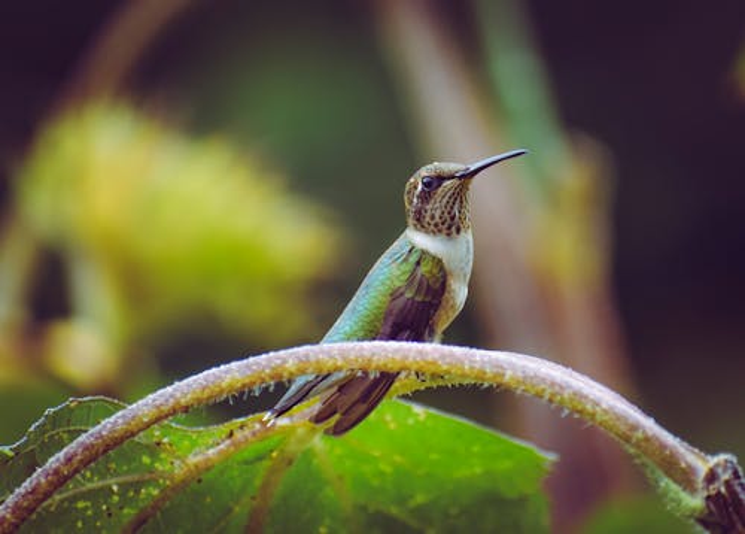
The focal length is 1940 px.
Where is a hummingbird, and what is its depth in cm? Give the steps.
Pixel: (403, 293)
Endpoints: (325, 430), (519, 149)
Size in the image = √((519 − 325)² + (430 − 149)²) = 341 px
Real size ≈ 7.7 cm
Depth = focal length × real size / size in the image = 1940 × 7.7 / 341 = 43.8 cm
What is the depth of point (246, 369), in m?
0.412
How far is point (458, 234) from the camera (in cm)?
43.8
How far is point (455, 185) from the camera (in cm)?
44.0
